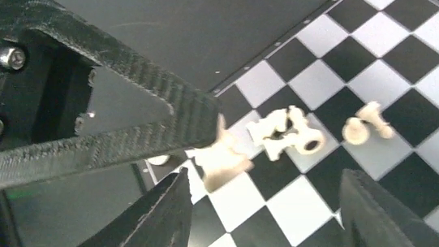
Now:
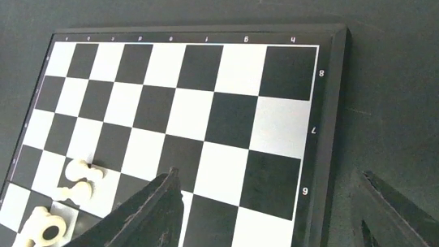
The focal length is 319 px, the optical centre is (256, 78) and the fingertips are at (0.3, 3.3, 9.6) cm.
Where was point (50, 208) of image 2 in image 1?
[306, 116]
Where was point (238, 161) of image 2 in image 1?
out of view
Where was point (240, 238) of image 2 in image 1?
out of view
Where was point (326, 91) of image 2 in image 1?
out of view
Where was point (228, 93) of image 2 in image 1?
out of view
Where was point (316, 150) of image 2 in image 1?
out of view
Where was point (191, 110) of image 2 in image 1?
out of view
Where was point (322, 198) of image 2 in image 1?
out of view
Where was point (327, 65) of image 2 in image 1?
out of view
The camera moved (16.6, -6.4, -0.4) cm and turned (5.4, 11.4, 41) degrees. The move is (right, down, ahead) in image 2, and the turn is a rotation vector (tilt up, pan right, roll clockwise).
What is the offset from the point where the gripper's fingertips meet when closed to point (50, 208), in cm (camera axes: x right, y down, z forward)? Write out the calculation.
In image 1: (306, 116)
Lens distortion: small
Corrected for the turn = (306, 116) rotated by (-5.4, -11.4, -41) degrees = (270, 123)
Parallax in x = 270 - 50 = 220 px
Pixels from centre = 270 - 256 = 14 px
Depth = (focal length × move right - pixels from centre × move ahead) / parallax = (319 × 16.6 - 14 × (-0.4)) / 220 = (5295.4 - (-5.6)) / 220 = 5301 / 220 = 24.1 cm
Right of the camera ≈ -15.8 cm
Down from the camera ≈ 9.9 cm
Offset = (right, down, depth) - fingertips = (-15.8, 9.9, 24.1) - (0.3, 3.3, 9.6) = (-16.1, 6.6, 14.5) cm
If I closed now, would that point be between the fingertips? no
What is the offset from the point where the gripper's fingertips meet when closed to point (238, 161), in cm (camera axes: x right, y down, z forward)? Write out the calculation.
In image 1: out of view, so can't triangulate
Estimated depth ≈ 18.3 cm
Right of the camera = (x - centre x) × depth / focal length = (238 - 256) × 18.3 / 319 = -1.0 cm
Down from the camera = (y - centre y) × depth / focal length = (161 - 78) × 18.3 / 319 = 4.8 cm
Offset = (right, down, depth) - fingertips = (-1.0, 4.8, 18.3) - (0.3, 3.3, 9.6) = (-1.3, 1.5, 8.7) cm
If I closed now, would that point be between the fingertips? no
